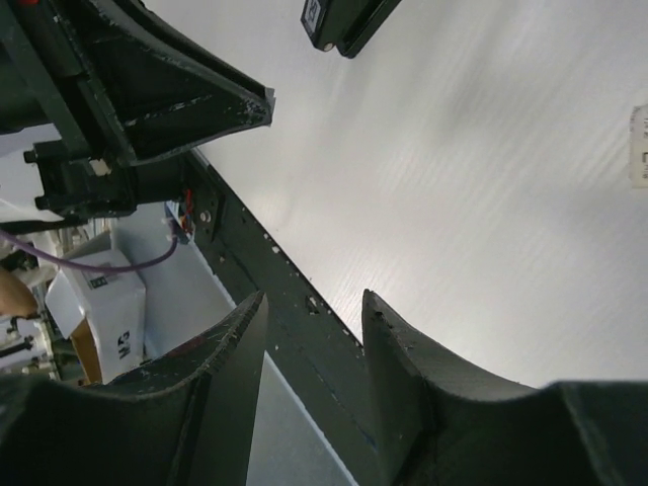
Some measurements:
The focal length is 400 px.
How far away does the point at (43, 156) sit from the point where this was shot? Answer: 37.4 centimeters
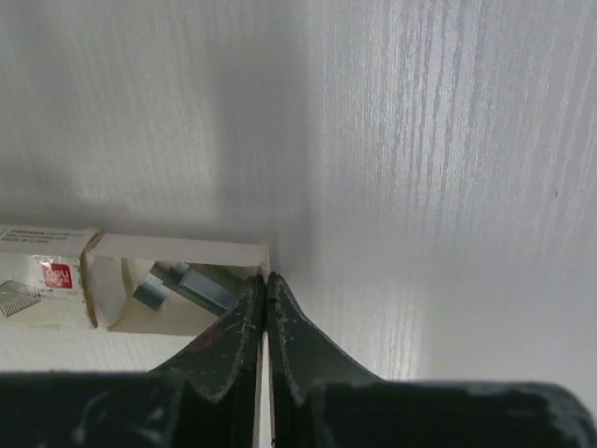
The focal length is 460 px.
How far away does the point at (349, 314) sit from the point where this was shot? Answer: 15.9 centimeters
